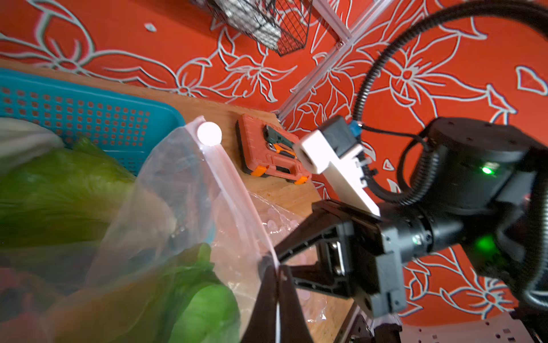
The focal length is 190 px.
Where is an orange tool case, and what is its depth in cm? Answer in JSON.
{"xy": [269, 159], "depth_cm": 57.0}
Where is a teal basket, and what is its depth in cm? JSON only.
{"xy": [126, 123], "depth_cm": 33.9}
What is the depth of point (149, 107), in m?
0.340
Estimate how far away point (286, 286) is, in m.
0.078
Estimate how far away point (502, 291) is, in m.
0.519
